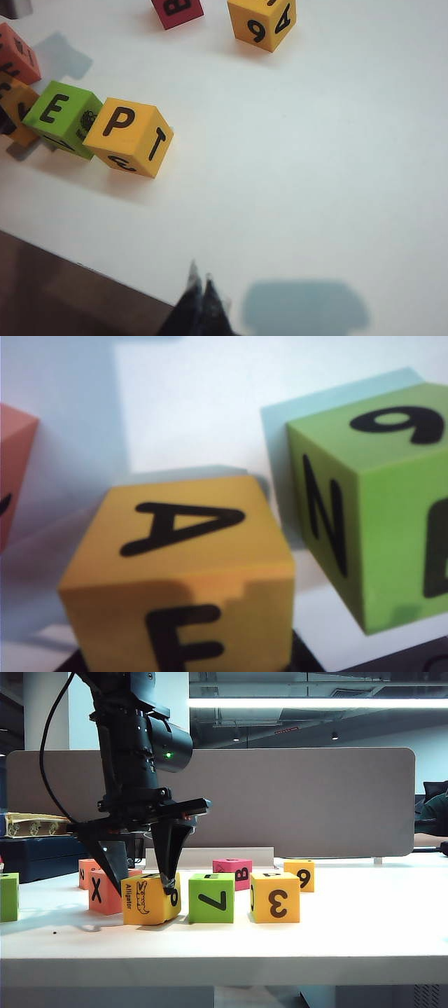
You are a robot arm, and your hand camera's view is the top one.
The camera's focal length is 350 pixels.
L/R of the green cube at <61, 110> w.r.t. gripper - left
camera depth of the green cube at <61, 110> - 33 cm
